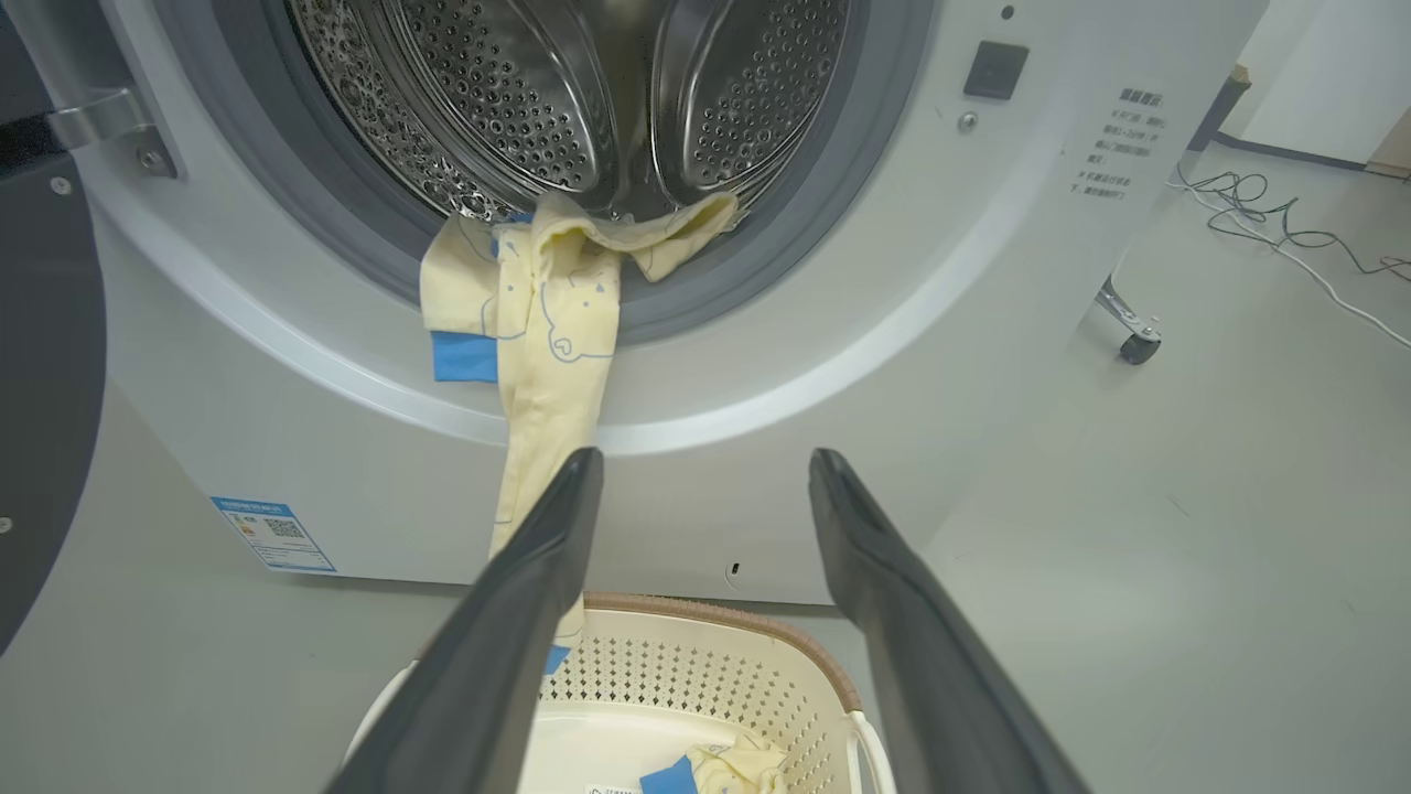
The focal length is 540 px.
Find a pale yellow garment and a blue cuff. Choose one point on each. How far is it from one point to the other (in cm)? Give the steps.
Pale yellow garment: at (536, 301), depth ≈ 29.5 cm
Blue cuff: at (463, 351), depth ≈ 30.5 cm
Difference in the image plane ≈ 5.2 cm
Depth difference = 30.5 − 29.5 = 1.0 cm
Distance = √(difference in the image plane² + depth difference²) = √(5.2² + 1.0²) = 5.3 cm
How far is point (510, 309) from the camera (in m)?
0.291
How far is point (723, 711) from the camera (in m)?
0.427
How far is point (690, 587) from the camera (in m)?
0.495
